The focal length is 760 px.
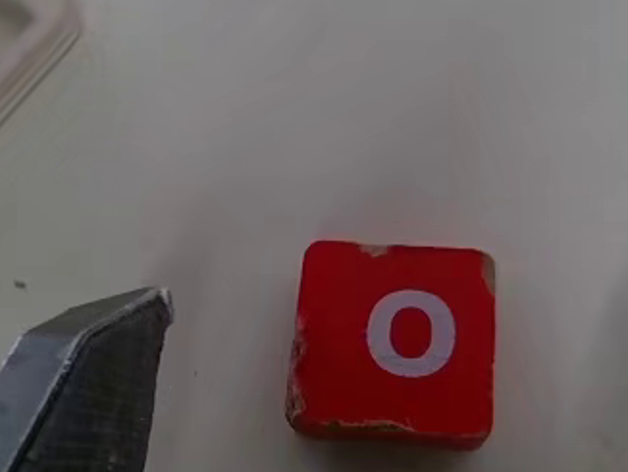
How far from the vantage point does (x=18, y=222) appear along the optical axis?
14.3 centimetres

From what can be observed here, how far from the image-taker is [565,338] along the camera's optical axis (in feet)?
0.41

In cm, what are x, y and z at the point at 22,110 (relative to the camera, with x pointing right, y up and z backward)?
(-5.9, 2.5, -15.5)

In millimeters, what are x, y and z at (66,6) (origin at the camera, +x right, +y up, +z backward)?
(-54, 50, -167)

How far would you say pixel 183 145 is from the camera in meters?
0.15

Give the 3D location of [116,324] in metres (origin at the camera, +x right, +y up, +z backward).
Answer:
(-0.022, -0.010, -0.085)

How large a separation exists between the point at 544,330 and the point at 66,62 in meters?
0.11

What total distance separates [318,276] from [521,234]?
41mm

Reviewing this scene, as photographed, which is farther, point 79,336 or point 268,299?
point 268,299

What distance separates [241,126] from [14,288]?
53mm

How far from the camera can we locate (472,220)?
5.40 inches

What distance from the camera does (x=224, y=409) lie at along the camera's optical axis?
0.393 feet

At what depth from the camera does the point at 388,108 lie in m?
0.15

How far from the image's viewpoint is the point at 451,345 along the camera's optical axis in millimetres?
111

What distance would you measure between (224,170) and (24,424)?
0.286ft

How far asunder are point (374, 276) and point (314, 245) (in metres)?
0.01

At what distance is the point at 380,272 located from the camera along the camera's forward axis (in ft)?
0.38

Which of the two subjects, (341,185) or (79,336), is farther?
(341,185)

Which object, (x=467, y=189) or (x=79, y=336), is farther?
(x=467, y=189)

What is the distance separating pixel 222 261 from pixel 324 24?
2.32 inches

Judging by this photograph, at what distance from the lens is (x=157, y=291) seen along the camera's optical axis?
100 mm
